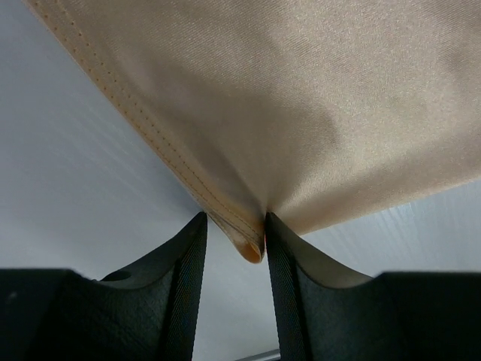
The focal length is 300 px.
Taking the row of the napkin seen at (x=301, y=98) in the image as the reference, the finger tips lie below it.
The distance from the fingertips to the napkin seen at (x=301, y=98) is 0.068 m.
